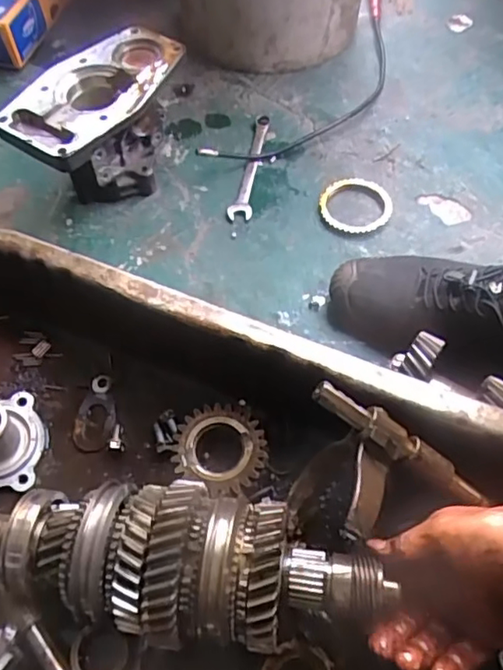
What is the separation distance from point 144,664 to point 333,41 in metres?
0.72

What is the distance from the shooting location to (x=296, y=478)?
45.3 centimetres

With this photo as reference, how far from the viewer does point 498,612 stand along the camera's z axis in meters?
0.39

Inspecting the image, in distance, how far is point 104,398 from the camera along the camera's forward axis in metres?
0.52

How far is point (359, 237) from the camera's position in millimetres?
620

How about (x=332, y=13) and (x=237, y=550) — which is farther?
(x=332, y=13)

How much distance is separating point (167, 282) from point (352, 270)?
0.610ft

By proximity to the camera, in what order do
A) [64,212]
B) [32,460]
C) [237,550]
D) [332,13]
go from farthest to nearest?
[332,13]
[64,212]
[32,460]
[237,550]

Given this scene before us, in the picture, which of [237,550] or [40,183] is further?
[40,183]

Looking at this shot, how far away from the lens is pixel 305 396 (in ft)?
1.48

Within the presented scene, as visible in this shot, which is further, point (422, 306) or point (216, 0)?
point (216, 0)

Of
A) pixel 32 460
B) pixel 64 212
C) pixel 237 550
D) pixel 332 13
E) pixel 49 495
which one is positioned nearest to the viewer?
pixel 237 550

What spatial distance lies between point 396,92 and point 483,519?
1.895ft

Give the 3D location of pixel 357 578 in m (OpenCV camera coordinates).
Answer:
(0.069, 0.159, 0.388)

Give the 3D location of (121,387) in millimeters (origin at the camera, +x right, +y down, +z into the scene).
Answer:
(-115, 46, 516)

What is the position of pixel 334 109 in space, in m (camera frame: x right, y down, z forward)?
(0.103, -0.280, 0.721)

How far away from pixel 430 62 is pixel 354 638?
0.70m

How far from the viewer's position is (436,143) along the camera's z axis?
69.3cm

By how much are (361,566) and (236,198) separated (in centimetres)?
41.3

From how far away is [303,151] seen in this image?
693mm

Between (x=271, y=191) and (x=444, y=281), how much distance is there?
0.24 m

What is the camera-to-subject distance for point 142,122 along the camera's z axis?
1.932 feet

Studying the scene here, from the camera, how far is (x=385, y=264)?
56.2 centimetres
